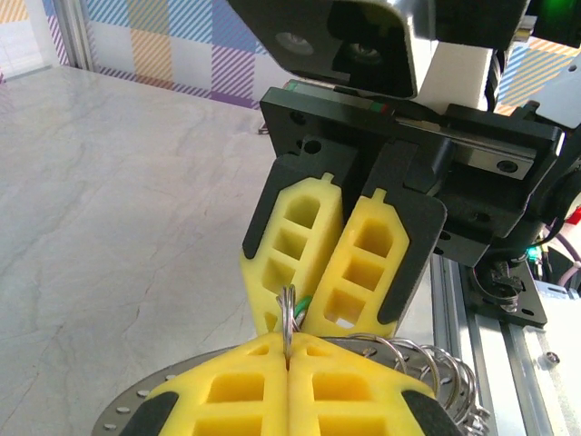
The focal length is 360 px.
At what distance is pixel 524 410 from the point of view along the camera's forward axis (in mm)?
258

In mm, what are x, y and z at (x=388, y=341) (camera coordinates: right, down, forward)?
(28, 34, 98)

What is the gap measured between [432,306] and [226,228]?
0.708 feet

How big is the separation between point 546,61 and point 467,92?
1.927 ft

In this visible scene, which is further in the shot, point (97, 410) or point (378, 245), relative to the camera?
point (97, 410)

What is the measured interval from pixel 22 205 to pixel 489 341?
0.466 meters

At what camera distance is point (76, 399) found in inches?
8.94

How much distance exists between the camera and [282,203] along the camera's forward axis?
0.395 feet

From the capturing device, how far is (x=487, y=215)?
0.128 m

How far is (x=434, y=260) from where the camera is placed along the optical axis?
378mm

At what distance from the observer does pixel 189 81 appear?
728mm

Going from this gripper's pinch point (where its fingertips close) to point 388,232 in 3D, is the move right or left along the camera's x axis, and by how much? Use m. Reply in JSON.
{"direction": "right", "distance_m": 0.030}

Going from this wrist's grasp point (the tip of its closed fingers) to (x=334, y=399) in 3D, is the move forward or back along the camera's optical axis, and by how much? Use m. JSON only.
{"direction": "back", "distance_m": 0.020}

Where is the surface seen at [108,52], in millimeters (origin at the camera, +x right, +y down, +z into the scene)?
(-370, -349, 739)

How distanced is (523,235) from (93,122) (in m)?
0.568

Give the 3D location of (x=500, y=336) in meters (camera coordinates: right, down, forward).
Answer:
(0.188, 0.102, 0.308)

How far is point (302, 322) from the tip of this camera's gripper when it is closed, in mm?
19

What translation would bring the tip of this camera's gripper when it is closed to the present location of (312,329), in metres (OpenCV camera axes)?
(0.008, -0.001, 0.016)

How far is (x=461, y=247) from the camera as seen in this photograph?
14.4 centimetres

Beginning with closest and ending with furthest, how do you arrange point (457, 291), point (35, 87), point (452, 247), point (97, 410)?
point (452, 247), point (97, 410), point (457, 291), point (35, 87)

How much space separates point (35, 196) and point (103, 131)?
16.7 centimetres

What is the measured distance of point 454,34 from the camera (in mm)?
77

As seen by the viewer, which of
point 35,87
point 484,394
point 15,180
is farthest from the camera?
point 35,87

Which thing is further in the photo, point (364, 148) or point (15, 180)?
point (15, 180)

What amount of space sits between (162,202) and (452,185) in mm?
334

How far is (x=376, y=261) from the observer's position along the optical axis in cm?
10.6

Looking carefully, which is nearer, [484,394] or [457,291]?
[484,394]
